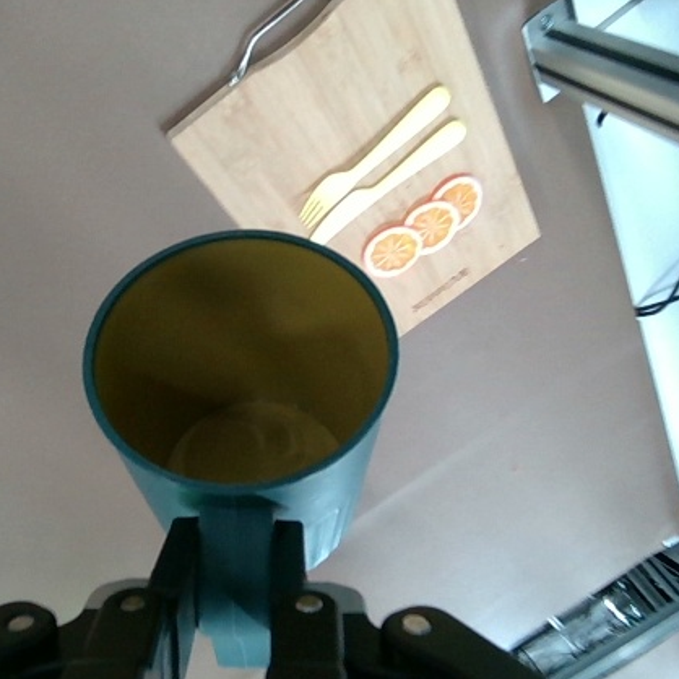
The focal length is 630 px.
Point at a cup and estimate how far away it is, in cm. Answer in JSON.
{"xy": [242, 351], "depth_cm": 22.3}
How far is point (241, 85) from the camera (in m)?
0.466
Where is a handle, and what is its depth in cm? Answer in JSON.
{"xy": [434, 103], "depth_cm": 52.0}
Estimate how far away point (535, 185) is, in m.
0.637
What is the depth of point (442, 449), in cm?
86.5
